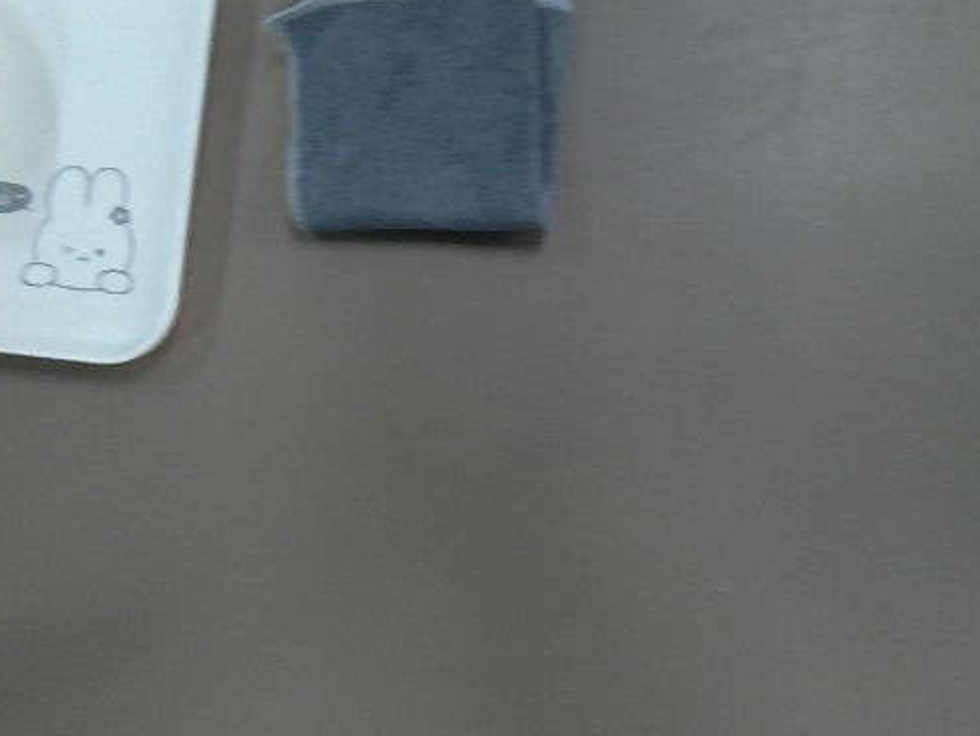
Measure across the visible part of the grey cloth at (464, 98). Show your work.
Actual size ~ 13.2 cm
Edges: (293, 100), (561, 98)
Size in pixels = sqrt((561 - 293)**2 + (100 - 98)**2) = 268 px
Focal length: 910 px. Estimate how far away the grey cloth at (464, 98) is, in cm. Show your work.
Depth = focal length * actual size / size in pixels = 910 * 13.2 / 268 = 44.8 cm
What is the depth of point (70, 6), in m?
0.472
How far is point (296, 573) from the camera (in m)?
0.438
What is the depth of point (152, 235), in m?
0.458
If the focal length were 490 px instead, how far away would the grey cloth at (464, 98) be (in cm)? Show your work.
Depth = focal length * actual size / size in pixels = 490 * 13.2 / 268 = 24.1 cm
